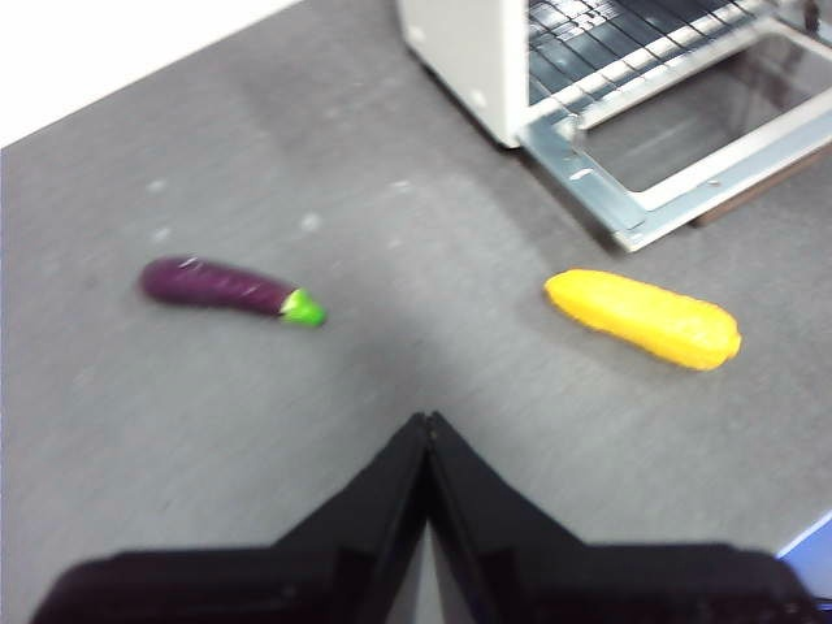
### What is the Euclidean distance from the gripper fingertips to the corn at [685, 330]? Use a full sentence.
The separation between the fingertips and the corn at [685, 330] measures 31.7 centimeters.

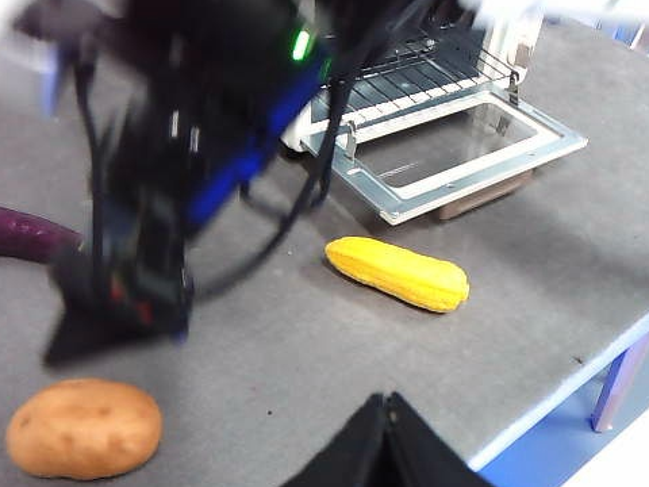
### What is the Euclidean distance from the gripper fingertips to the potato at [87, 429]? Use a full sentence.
The separation between the fingertips and the potato at [87, 429] measures 32.4 centimeters.

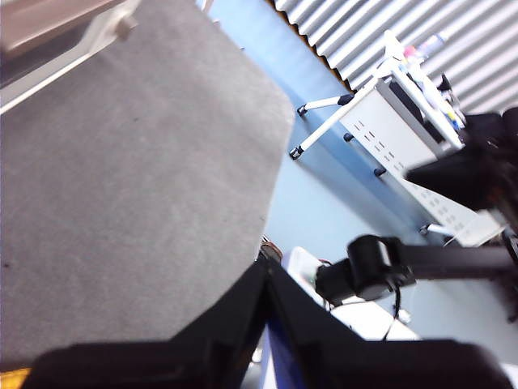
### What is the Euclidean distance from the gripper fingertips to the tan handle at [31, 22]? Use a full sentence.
The separation between the fingertips and the tan handle at [31, 22] measures 21.4 centimeters.

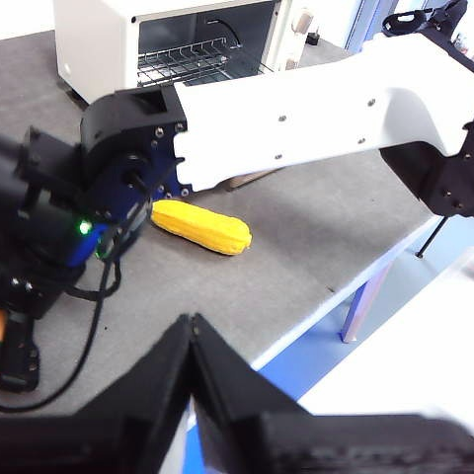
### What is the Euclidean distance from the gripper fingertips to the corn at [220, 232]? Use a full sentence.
The separation between the fingertips and the corn at [220, 232] measures 40.4 centimeters.

